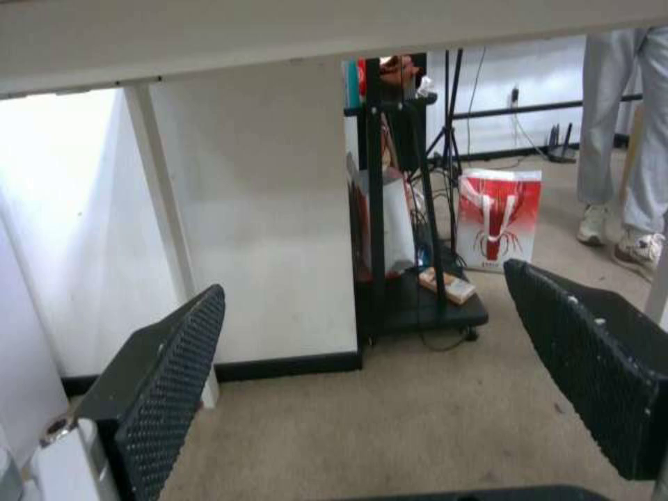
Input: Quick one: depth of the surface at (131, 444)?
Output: 65mm
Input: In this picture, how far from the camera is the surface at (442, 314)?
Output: 1049mm
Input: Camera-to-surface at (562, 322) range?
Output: 90mm
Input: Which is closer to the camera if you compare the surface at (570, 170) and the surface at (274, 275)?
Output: The surface at (274, 275)
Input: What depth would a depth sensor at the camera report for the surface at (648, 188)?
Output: 1317mm
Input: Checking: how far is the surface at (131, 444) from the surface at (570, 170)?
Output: 2984mm
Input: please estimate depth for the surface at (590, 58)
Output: 1376mm
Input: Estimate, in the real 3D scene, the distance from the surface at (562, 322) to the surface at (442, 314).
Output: 1005mm
